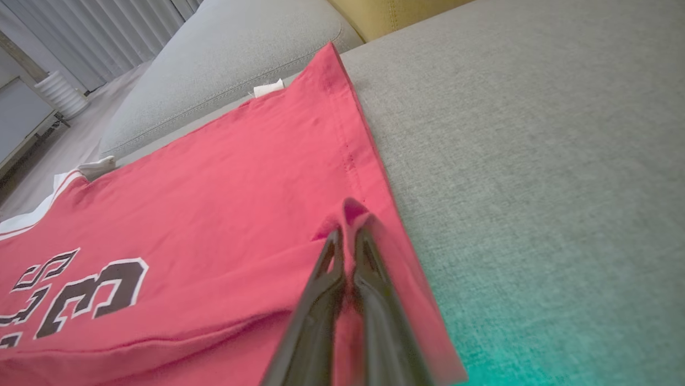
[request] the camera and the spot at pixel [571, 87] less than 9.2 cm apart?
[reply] No.
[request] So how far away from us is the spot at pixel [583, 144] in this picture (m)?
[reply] 0.118 m from the camera.
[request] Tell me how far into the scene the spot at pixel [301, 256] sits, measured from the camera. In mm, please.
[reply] About 115 mm from the camera.
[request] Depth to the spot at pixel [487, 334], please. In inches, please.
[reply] That's 3.3 in.
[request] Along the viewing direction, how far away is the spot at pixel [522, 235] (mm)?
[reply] I'd say 100 mm.
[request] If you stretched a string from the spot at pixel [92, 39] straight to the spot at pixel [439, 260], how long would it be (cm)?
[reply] I get 429.4 cm.
